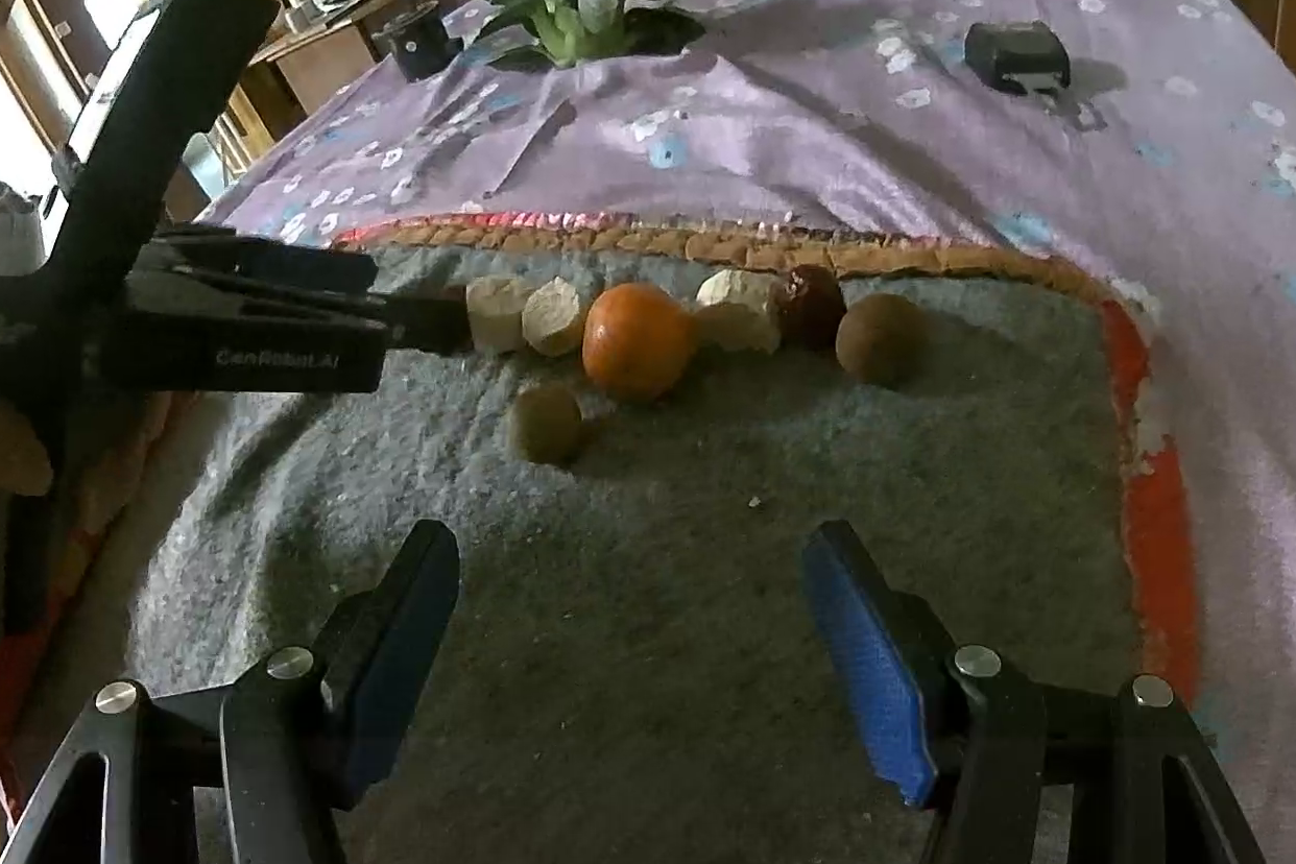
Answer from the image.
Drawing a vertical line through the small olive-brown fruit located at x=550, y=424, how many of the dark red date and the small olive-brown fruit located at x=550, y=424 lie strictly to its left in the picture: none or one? None.
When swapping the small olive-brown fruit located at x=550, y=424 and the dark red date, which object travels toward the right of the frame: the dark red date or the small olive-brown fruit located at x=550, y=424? The small olive-brown fruit.
